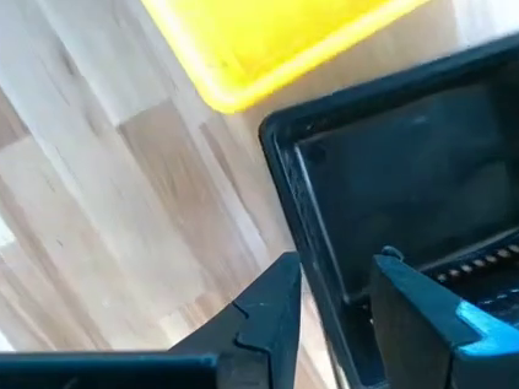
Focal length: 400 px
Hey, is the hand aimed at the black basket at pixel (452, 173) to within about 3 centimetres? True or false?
false
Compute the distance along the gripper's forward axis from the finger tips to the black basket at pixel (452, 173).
Around 11.8 centimetres forward.
